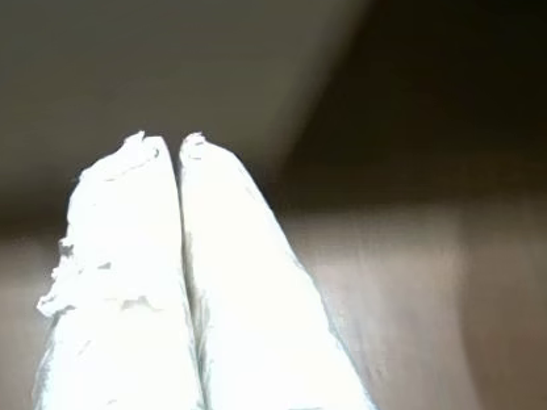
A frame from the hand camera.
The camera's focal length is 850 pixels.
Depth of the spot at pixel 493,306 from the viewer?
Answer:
The depth is 104.2 cm.
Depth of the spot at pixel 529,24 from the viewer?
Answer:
The depth is 118.0 cm.
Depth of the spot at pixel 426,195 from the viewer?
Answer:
The depth is 107.2 cm.
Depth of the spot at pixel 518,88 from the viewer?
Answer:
The depth is 114.7 cm.
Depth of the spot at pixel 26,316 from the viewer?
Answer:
The depth is 93.0 cm.
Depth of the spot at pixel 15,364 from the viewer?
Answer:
The depth is 90.5 cm.
